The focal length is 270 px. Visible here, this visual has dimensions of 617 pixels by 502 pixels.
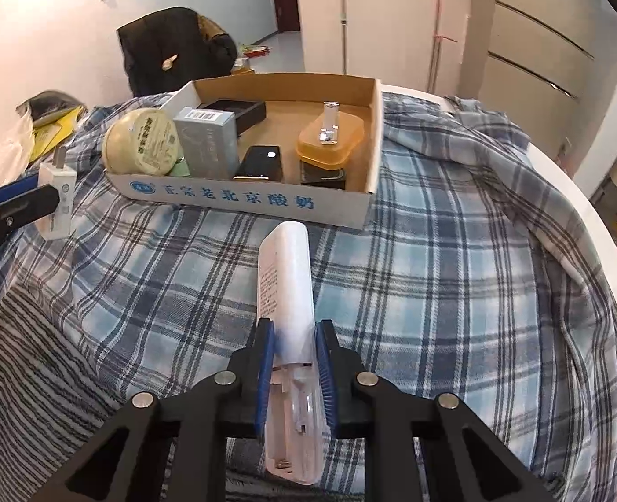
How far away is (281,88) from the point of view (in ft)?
0.921

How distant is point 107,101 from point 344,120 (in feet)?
6.562

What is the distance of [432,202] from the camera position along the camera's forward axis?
207mm

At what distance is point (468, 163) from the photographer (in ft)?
0.677

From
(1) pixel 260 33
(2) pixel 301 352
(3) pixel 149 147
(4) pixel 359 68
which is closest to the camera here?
(2) pixel 301 352

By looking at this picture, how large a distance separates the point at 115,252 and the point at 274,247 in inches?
6.29

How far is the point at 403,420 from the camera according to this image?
0.059m

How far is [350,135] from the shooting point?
195mm

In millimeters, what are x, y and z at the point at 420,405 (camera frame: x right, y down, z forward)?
(34, 45, 65)

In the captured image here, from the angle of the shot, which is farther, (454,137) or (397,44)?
(397,44)

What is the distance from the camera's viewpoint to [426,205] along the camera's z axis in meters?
0.206

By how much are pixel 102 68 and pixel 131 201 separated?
75.24 inches

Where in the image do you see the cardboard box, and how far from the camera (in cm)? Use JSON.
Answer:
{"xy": [248, 196], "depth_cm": 18.5}

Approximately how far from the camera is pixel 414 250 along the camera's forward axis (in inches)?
7.21

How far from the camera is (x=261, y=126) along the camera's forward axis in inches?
10.59

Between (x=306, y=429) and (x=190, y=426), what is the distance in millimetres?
55

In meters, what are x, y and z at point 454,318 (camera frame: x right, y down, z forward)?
(0.096, 0.043, 0.154)

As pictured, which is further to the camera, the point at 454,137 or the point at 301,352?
the point at 454,137
